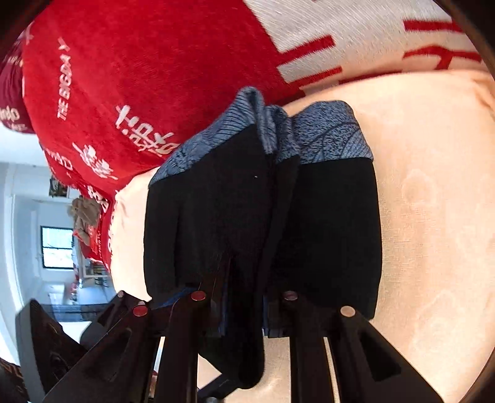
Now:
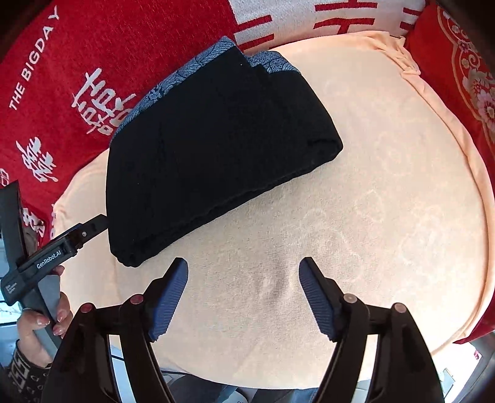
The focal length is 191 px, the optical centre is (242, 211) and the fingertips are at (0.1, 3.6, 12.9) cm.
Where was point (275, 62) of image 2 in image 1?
[333, 137]
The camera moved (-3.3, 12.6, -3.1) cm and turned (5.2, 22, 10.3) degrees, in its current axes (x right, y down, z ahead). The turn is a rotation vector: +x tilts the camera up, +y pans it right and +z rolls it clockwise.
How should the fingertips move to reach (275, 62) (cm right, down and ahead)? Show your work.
In image 1: (333, 137)
Lens distortion: too large to triangulate
Estimated depth ≈ 17.1 cm
Right of the camera ≈ 3.8 cm
Down from the camera ≈ -17.4 cm
Offset = (right, down, depth) − fingertips = (3.8, -17.4, 17.1) − (0.1, 3.6, 12.9) = (3.7, -21.0, 4.2) cm
If I closed now, would that point be between the fingertips? no
